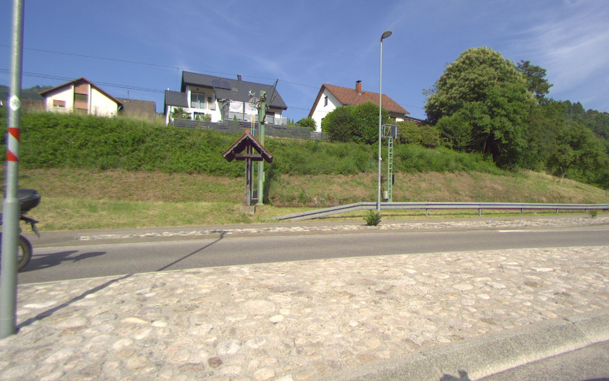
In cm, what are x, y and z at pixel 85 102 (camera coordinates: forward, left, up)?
(6177, 3827, 1485)

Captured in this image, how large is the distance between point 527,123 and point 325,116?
96.6 ft

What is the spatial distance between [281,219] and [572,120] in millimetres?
54555

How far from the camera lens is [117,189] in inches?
911

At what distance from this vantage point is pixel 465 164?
38.4 meters

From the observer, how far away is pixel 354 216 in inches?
611

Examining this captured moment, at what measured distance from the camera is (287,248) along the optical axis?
306 inches

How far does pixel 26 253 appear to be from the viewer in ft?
18.2

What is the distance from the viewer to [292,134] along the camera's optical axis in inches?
1443

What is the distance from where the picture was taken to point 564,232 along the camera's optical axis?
11807 millimetres

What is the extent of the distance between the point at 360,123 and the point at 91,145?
25000mm

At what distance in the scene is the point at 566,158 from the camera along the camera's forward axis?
4775cm

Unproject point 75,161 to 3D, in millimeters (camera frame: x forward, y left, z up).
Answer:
(24387, 15841, 1933)

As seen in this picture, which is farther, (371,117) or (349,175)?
(371,117)

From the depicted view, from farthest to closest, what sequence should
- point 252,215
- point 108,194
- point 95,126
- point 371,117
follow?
point 371,117 → point 95,126 → point 108,194 → point 252,215

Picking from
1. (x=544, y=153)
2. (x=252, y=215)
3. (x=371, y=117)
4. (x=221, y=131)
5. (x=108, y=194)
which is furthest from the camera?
(x=544, y=153)

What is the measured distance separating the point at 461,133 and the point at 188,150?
32.7 meters

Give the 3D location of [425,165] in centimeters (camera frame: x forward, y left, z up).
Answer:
(3664, -1299, 255)

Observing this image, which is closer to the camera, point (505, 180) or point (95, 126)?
point (95, 126)

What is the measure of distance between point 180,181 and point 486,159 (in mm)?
37069

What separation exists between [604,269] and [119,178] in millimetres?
25703

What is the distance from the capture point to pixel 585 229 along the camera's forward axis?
43.2 feet

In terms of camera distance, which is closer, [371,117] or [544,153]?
[371,117]
